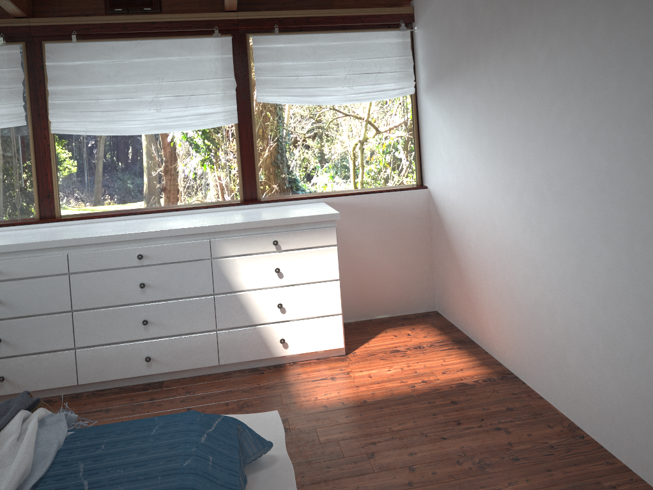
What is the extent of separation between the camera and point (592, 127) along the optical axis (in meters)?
2.18

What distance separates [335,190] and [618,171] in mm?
2273

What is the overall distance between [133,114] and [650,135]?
119 inches

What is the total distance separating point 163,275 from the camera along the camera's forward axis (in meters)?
3.28

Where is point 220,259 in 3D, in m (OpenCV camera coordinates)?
(-0.62, 0.08, 3.32)

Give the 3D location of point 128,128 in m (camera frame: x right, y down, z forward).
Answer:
(-1.33, -0.77, 3.67)

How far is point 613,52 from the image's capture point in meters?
1.98

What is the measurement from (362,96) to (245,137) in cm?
89

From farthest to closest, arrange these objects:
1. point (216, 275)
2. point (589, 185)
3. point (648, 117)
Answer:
point (216, 275) > point (589, 185) > point (648, 117)

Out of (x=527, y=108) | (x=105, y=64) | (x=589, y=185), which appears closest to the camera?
(x=589, y=185)

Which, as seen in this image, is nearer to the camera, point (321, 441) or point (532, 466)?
point (532, 466)

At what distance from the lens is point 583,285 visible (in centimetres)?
242

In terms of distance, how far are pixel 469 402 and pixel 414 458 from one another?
54cm

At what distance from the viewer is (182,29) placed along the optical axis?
11.9 feet

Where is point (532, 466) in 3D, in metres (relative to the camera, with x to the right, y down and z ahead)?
(0.81, 0.86, 2.40)

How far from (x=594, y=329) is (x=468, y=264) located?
1.21m

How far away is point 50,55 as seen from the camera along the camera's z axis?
3.50 m

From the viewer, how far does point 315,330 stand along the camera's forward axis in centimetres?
350

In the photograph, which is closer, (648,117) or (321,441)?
(648,117)

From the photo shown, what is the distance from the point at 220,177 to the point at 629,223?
8.74ft

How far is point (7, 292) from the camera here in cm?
315

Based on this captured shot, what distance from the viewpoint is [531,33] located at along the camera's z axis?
2.47 meters

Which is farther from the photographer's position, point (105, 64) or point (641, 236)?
point (105, 64)
